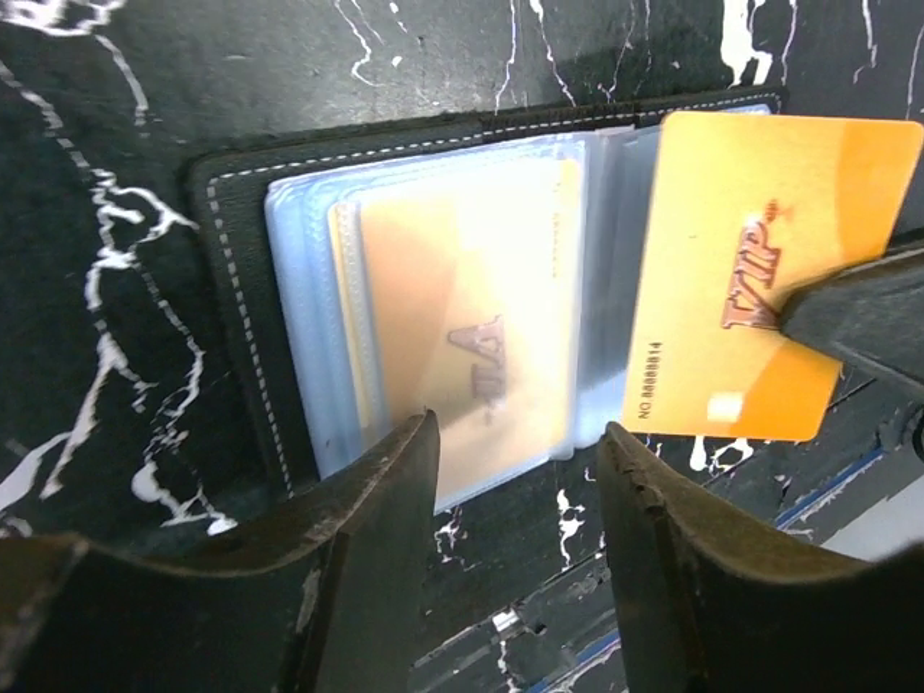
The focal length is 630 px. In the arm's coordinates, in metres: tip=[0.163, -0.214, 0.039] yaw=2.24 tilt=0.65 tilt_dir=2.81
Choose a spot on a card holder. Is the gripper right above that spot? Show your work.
Card holder: at (311, 354)
Spot straight below the gripper: (480, 394)
Gap right in the picture ≈ -0.039 m
Gap up in the picture ≈ 0.023 m
Picture right, in the arm's axes = (cos(yaw), sin(yaw)) = (cos(2.24), sin(2.24)) = (-0.620, 0.784)
Picture up, in the arm's axes = (-sin(yaw), cos(yaw)) = (-0.784, -0.620)
Move = gap right × picture right + gap up × picture up = -0.039 × (-0.620, 0.784) + 0.023 × (-0.784, -0.620) = (0.006, -0.045) m
Target = tip + move = (0.163, -0.214) + (0.006, -0.045) = (0.169, -0.259) m
Length of the move = √(0.006² + (-0.045)²) = 0.045 m
Lined up (within 0.02 m)? 0.045 ≥ 0.02, so no
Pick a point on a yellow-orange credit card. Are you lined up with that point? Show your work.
Yellow-orange credit card: at (778, 186)
Spot straight below the gripper: (480, 394)
Gap right in the picture ≈ 0.056 m
Gap up in the picture ≈ 0.054 m
Picture right, in the arm's axes = (cos(yaw), sin(yaw)) = (cos(2.24), sin(2.24)) = (-0.620, 0.784)
Picture up, in the arm's axes = (-sin(yaw), cos(yaw)) = (-0.784, -0.620)
Move = gap right × picture right + gap up × picture up = 0.056 × (-0.620, 0.784) + 0.054 × (-0.784, -0.620) = (-0.077, 0.010) m
Target = tip + move = (0.163, -0.214) + (-0.077, 0.010) = (0.086, -0.204) m
Length of the move = √((-0.077)² + 0.010²) = 0.078 m
Lined up (within 0.02 m)? 0.078 ≥ 0.02, so no
